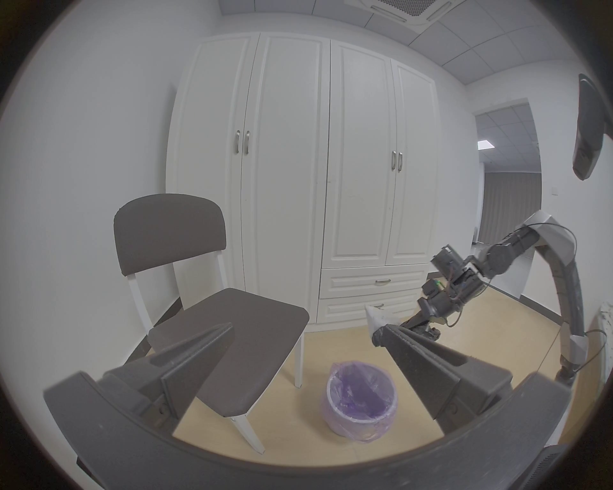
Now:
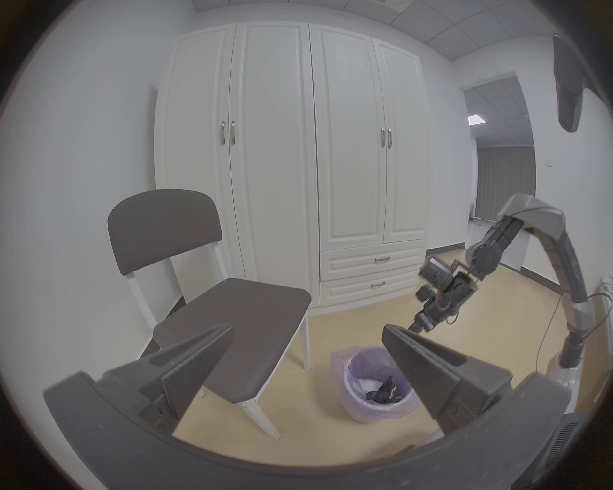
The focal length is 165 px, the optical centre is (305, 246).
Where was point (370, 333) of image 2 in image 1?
[363, 353]
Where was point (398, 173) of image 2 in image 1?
[406, 197]
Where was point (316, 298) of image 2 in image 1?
[313, 315]
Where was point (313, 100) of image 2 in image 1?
[328, 118]
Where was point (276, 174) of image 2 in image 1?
[285, 188]
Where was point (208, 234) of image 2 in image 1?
[213, 242]
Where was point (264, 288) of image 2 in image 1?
[263, 302]
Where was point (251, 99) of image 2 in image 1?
[268, 112]
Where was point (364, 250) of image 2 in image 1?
[365, 271]
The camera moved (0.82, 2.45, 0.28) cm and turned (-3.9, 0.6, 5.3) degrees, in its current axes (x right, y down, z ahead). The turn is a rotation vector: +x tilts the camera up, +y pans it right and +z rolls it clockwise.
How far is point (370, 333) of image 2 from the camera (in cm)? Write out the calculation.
Same point in image 1: (363, 353)
Lens distortion: too large to triangulate
Depth by eye ~ 83.3 cm
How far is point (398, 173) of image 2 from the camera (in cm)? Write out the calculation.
Same point in image 1: (406, 197)
Lens distortion: too large to triangulate
Depth by eye ~ 82.0 cm
